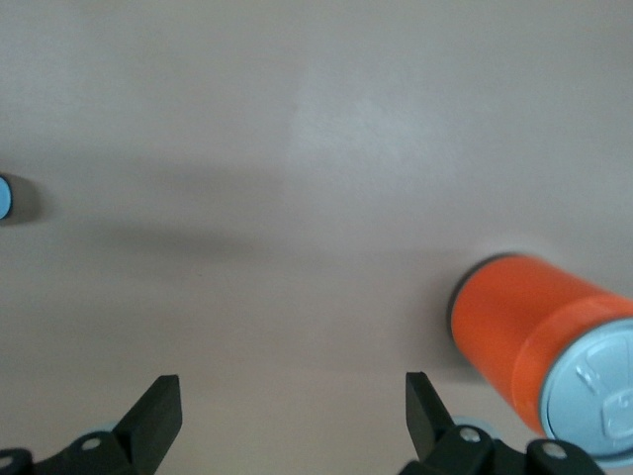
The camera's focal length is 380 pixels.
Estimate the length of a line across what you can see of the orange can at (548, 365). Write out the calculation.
Real size ≈ 16.7 cm
Endpoints: (524, 419), (586, 281)
Size in pixels = sqrt((586 - 524)^2 + (419 - 281)^2) = 151 px
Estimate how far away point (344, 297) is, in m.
0.552
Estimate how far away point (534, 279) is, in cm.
46.0
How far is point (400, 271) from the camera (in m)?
0.549
